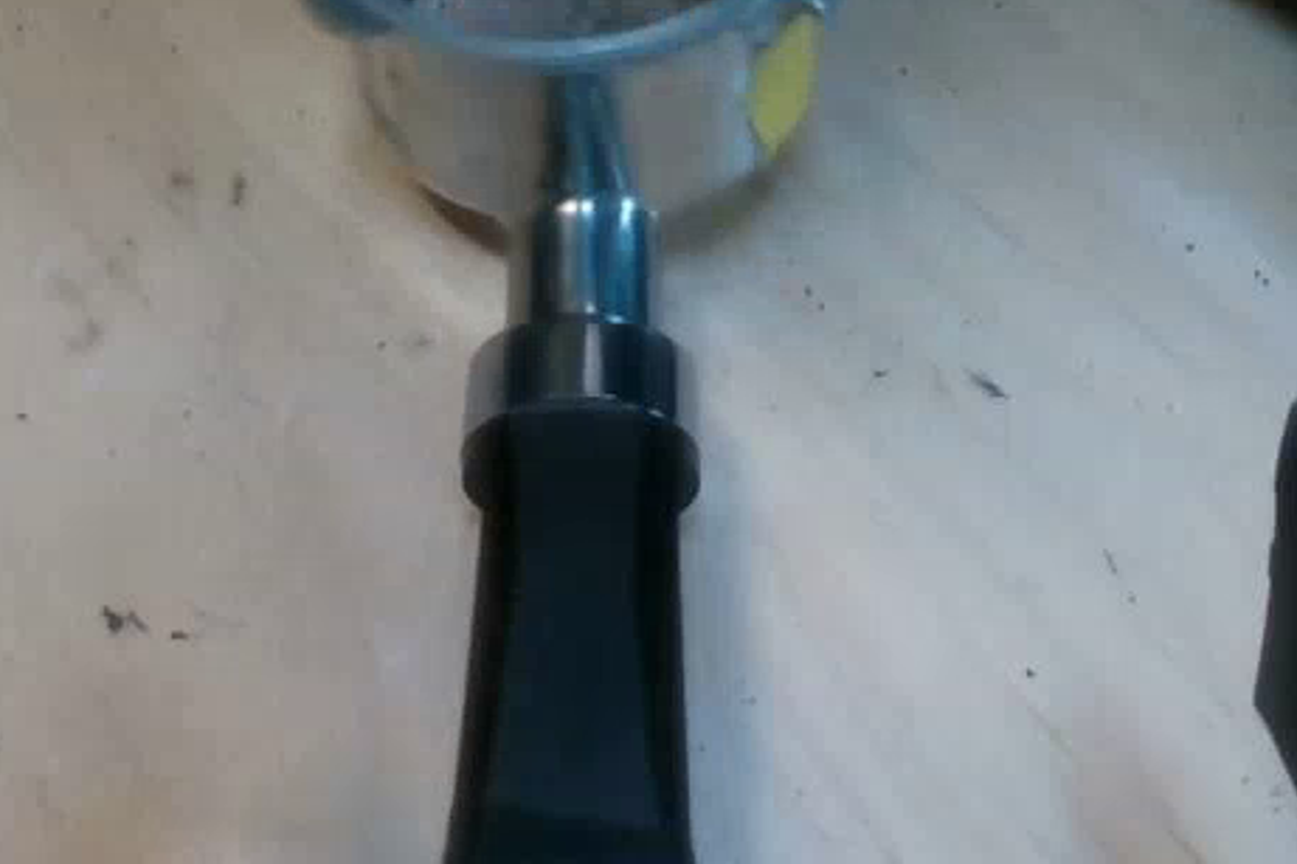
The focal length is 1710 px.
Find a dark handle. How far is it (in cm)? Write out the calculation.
Position in the image: (572, 778)
Edge pixels: (474, 631), (679, 634)
Size in pixels = √((679 − 474)² + (634 − 631)²) = 205 px
True size ≈ 2.0 cm
Distance = focal length × true size / size in pixels = 1710 × 2.0 / 205 = 16.7 cm
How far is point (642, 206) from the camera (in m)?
0.202
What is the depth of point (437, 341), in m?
0.209
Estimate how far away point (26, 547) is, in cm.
19.1
